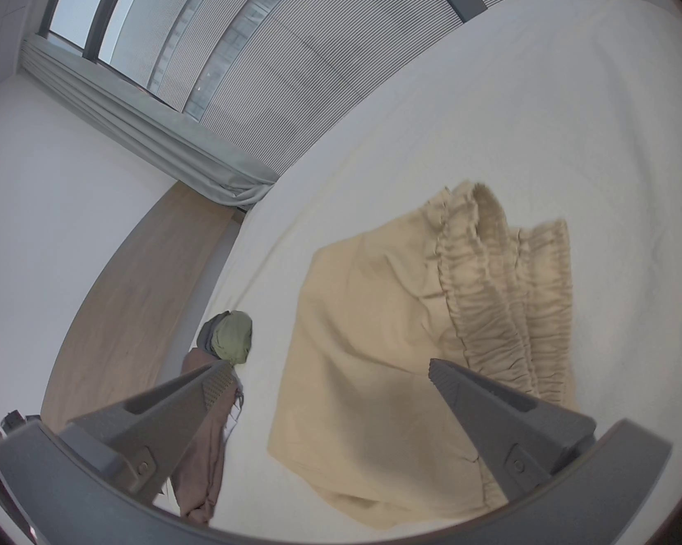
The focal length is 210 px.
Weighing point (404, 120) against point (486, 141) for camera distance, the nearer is point (486, 141).
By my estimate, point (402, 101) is 42 centimetres from the camera.
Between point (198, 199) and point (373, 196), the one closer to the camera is point (373, 196).
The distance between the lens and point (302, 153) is 107 centimetres.
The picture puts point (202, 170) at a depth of 92 centimetres.
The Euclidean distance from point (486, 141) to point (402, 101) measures 35 centimetres.
